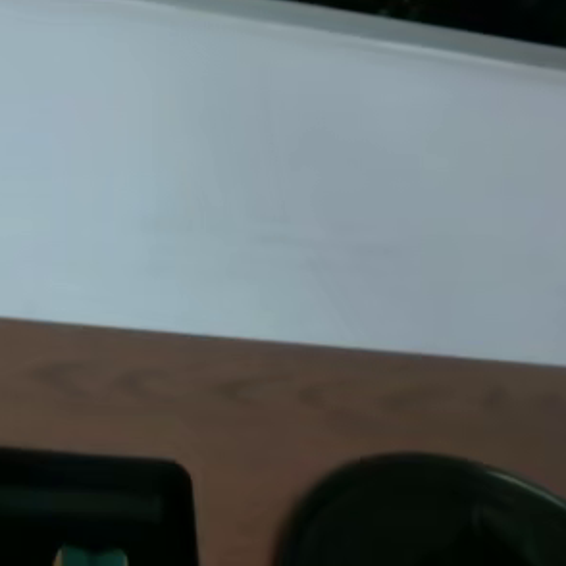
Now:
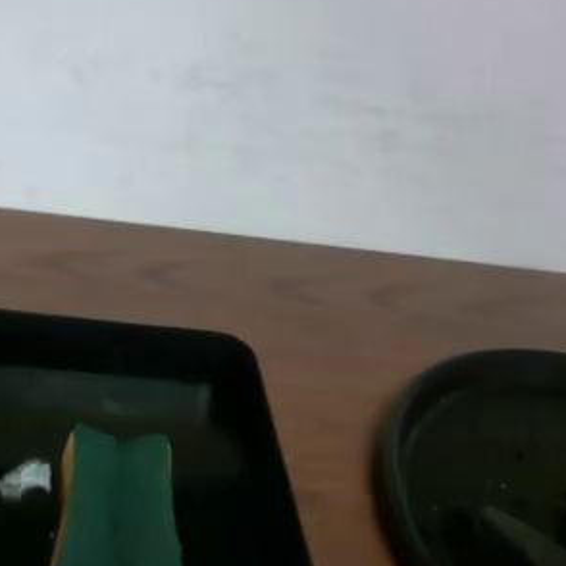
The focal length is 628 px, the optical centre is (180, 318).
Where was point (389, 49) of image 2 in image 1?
[319, 196]
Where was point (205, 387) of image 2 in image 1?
[157, 498]
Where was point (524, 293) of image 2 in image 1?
[433, 383]
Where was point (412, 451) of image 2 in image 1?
[305, 547]
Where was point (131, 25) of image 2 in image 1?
[110, 184]
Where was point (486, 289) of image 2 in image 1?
[400, 381]
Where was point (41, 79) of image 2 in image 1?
[38, 223]
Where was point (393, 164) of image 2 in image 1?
[326, 279]
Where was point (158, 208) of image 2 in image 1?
[135, 314]
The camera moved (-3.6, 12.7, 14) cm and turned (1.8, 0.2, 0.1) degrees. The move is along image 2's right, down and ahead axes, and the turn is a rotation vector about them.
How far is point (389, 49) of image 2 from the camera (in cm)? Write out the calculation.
Same point in image 1: (319, 196)
Lens distortion: small
Without the rotation = (319, 196) rotated by (-1.8, -0.2, -0.1) degrees = (316, 216)
Parallax in y = 216 - 49 = 167 px
Pixels from centre = 216 - 318 = -102 px
Depth = (focal length * move down - pixels from centre * move ahead) / parallax = (628 * 12.7 - (-102) * 14) / 167 = (7975.6 - (-1428)) / 167 = 9403.6 / 167 = 56.3 cm
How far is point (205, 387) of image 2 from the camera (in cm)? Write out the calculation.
Same point in image 1: (157, 498)
Lens distortion: small
Without the rotation = (157, 498) rotated by (-1.8, -0.2, -0.1) degrees = (155, 520)
Parallax in y = 520 - 387 = 133 px
Pixels from centre = 520 - 318 = 202 px
Depth = (focal length * move down - pixels from centre * move ahead) / parallax = (628 * 12.7 - 202 * 14) / 133 = (7975.6 - 2828) / 133 = 5147.6 / 133 = 38.7 cm
